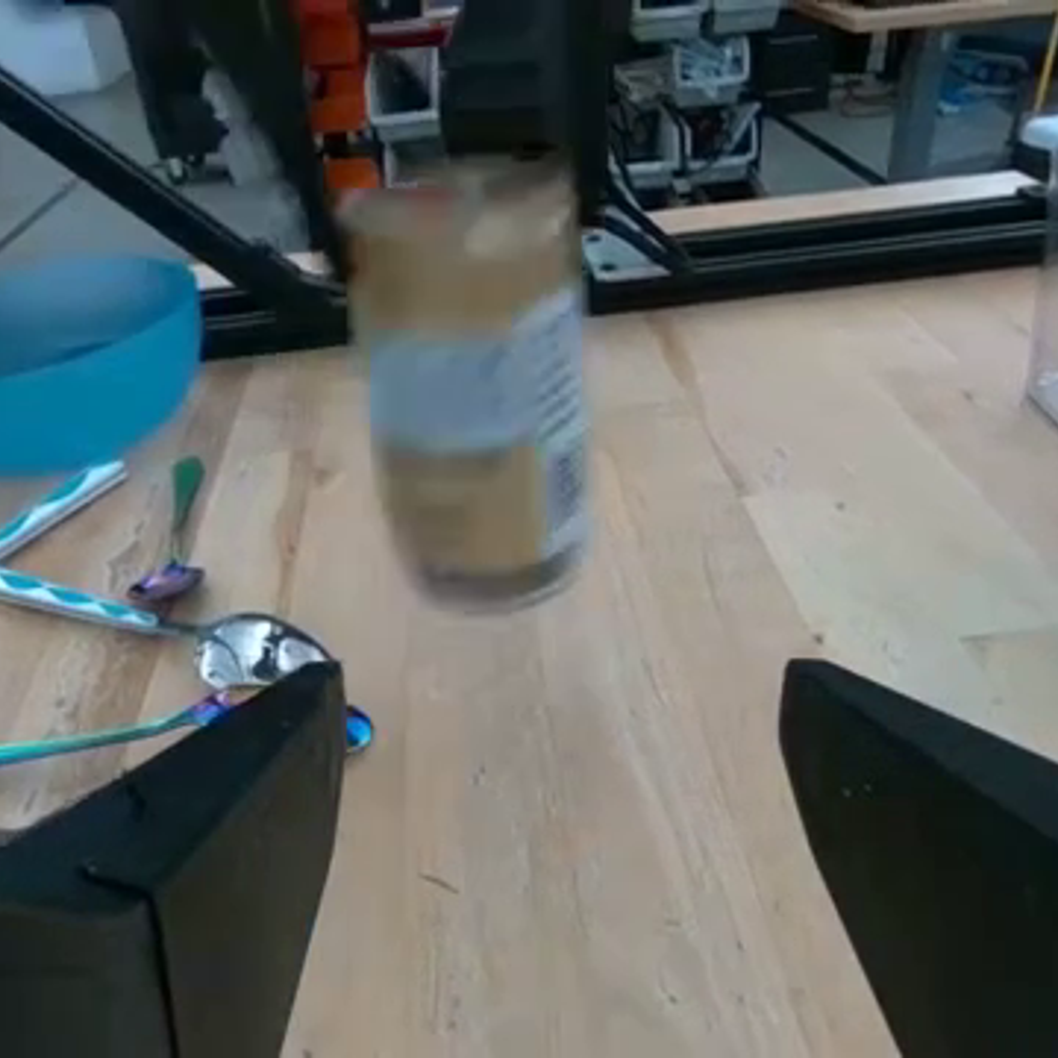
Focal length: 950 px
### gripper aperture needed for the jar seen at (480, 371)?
0.056 m.

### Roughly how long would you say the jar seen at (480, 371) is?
0.117 m.

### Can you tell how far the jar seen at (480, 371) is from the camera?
0.230 m.

